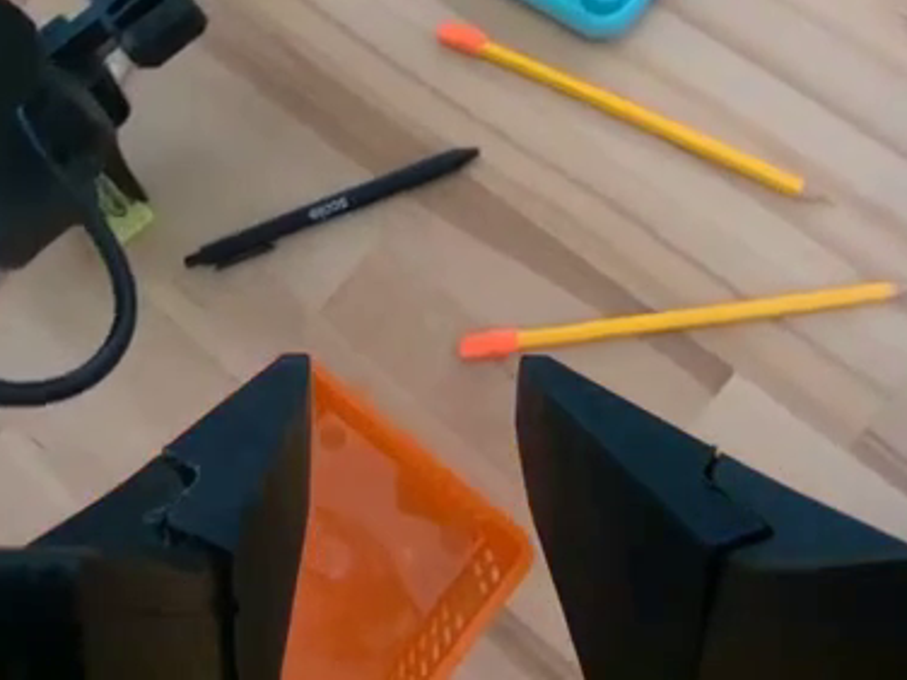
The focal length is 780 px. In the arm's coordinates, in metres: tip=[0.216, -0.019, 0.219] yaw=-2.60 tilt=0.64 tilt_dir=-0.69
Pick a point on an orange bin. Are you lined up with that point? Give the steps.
Orange bin: at (416, 555)
Where the gripper would land if lowered straight down: (504, 422)
Gap right in the picture ≈ -0.039 m
Gap up in the picture ≈ -0.053 m
Picture right, in the arm's axes = (cos(yaw), sin(yaw)) = (cos(-2.60), sin(-2.60)) = (-0.857, -0.516)
Picture up, in the arm's axes = (-sin(yaw), cos(yaw)) = (0.516, -0.857)
Move = gap right × picture right + gap up × picture up = -0.039 × (-0.857, -0.516) + (-0.053) × (0.516, -0.857) = (0.006, 0.066) m
New position = tip + move = (0.216, -0.019) + (0.006, 0.066) = (0.222, 0.047) m
Length of the move = √(0.006² + 0.066²) = 0.066 m
Lined up (within 0.02 m)? 0.066 ≥ 0.02, so no
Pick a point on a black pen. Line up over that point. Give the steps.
Black pen: at (240, 247)
Where the gripper would land if lowered straight down: (504, 422)
Gap right in the picture ≈ -0.118 m
Gap up in the picture ≈ 0.081 m
Picture right, in the arm's axes = (cos(yaw), sin(yaw)) = (cos(-2.60), sin(-2.60)) = (-0.857, -0.516)
Picture up, in the arm's axes = (-sin(yaw), cos(yaw)) = (0.516, -0.857)
Move = gap right × picture right + gap up × picture up = -0.118 × (-0.857, -0.516) + 0.081 × (0.516, -0.857) = (0.143, -0.009) m
New position = tip + move = (0.216, -0.019) + (0.143, -0.009) = (0.359, -0.028) m
Length of the move = √(0.143² + (-0.009)²) = 0.143 m
Lined up already (within 0.02 m)? 0.143 ≥ 0.02, so no
